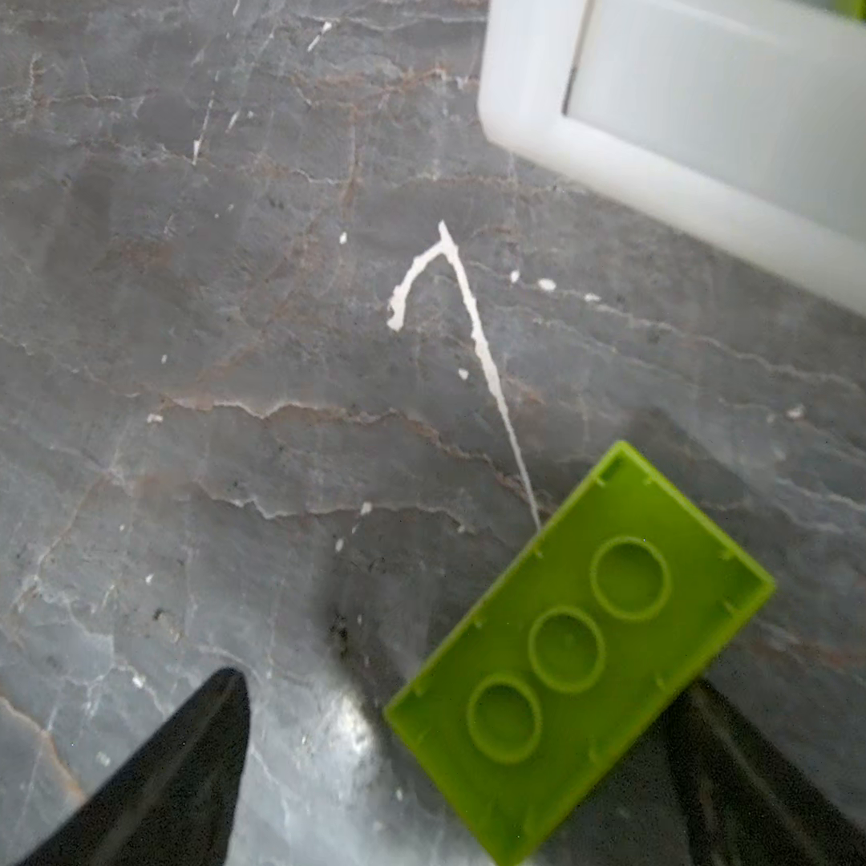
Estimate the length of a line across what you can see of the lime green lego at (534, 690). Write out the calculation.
True size ≈ 6.4 cm
Edges: (442, 791), (701, 511)
Apparent size = √((701 − 442)² + (791 − 511)²) = 381 px
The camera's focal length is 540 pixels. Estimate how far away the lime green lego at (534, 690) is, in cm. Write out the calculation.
Depth = focal length × true size / apparent size = 540 × 6.4 / 381 = 9.1 cm
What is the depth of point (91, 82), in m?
0.161
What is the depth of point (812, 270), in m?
0.075
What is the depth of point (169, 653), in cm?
12.8
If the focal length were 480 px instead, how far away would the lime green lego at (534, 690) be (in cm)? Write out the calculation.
Depth = focal length × true size / apparent size = 480 × 6.4 / 381 = 8.1 cm
